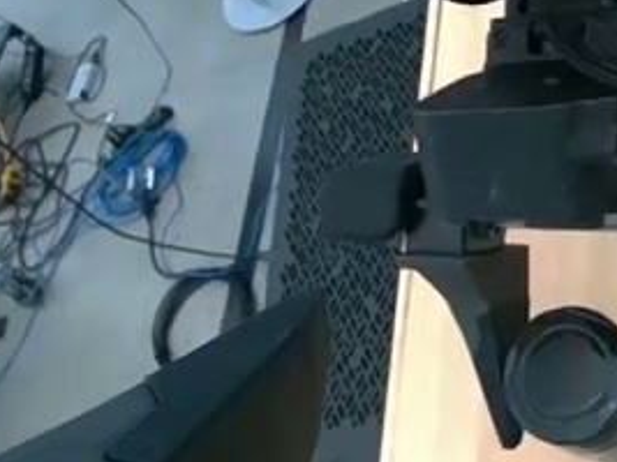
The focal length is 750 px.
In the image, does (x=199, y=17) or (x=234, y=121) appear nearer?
(x=234, y=121)

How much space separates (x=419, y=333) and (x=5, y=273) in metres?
2.121

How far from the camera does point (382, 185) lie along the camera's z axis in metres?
0.260

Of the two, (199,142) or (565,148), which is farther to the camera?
(199,142)

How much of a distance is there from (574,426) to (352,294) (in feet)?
1.884

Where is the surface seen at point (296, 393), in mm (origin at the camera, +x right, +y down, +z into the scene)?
(-1, 19, 91)

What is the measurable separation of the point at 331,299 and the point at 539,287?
47.5 cm

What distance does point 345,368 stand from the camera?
778mm

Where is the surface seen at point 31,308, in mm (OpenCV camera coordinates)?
(-734, 206, 2226)

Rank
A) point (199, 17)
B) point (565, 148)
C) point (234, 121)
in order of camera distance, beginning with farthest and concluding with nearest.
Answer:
1. point (199, 17)
2. point (234, 121)
3. point (565, 148)

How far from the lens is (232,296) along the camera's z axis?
175.7 cm

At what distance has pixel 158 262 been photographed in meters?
1.969

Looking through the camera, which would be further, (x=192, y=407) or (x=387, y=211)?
(x=387, y=211)

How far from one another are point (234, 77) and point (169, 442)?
2.076 m

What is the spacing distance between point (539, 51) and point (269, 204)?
5.213ft

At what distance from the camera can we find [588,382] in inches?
9.28

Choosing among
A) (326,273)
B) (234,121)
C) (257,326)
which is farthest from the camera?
(234,121)

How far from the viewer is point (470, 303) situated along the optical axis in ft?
0.837

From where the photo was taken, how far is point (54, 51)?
2767mm

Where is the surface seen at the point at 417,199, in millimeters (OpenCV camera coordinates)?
(39, -11, 264)

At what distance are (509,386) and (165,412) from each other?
203 millimetres

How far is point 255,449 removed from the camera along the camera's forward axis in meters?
0.079

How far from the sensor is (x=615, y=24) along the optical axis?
0.685 feet
